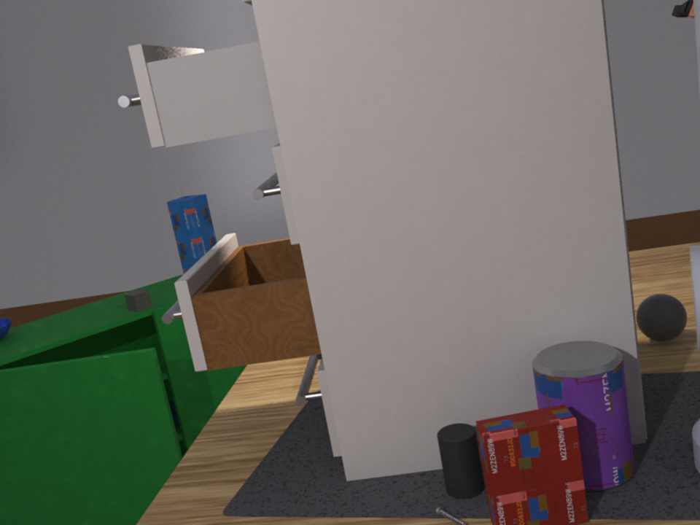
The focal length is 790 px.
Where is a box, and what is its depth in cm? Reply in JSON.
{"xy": [533, 468], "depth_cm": 60.3}
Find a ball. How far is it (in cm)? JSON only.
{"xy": [661, 317], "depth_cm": 91.0}
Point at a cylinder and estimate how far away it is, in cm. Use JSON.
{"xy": [461, 461], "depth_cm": 67.2}
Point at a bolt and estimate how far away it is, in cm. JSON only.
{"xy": [449, 516], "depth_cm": 65.1}
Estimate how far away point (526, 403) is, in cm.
71.7
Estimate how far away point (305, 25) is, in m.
0.650
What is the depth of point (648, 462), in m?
0.685
